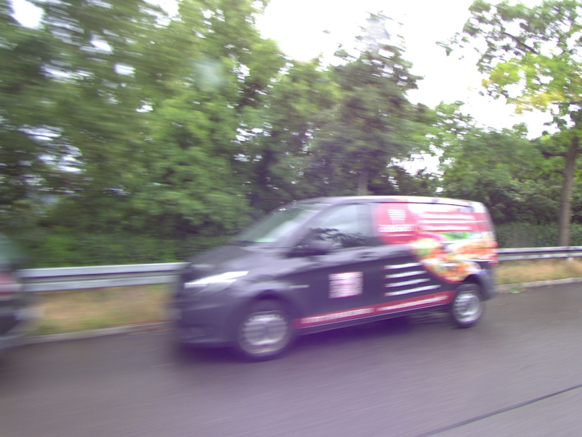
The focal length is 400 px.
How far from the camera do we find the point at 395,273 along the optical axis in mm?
5185

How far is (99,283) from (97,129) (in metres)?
2.51

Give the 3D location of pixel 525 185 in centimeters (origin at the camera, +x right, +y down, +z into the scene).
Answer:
(1066, -145, 1732)

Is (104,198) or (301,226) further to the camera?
(104,198)

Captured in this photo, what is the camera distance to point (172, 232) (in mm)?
11546

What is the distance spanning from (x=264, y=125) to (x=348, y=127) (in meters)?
3.62

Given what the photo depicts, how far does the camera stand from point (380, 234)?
17.2ft

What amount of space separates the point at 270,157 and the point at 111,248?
539cm

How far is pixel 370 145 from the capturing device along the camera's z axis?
26.0ft

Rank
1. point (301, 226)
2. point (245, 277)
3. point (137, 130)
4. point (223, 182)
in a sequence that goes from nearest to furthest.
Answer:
point (245, 277) < point (301, 226) < point (137, 130) < point (223, 182)

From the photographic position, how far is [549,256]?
11358mm

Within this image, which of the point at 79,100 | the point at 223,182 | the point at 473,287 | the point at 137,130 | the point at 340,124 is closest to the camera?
the point at 473,287

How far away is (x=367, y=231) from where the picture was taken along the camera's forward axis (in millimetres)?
5144

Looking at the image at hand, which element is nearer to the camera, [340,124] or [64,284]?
[64,284]

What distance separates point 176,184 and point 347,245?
667 centimetres

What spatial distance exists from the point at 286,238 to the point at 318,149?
15.4 ft

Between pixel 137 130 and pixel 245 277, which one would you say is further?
pixel 137 130

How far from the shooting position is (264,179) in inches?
519

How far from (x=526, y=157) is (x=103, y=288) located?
10.4 metres

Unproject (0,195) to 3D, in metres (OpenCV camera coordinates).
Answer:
(-7.72, -0.59, 11.61)

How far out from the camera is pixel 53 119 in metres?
7.43

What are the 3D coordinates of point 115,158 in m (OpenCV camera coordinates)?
(-4.06, -1.34, 9.85)

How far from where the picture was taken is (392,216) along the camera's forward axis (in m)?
5.35
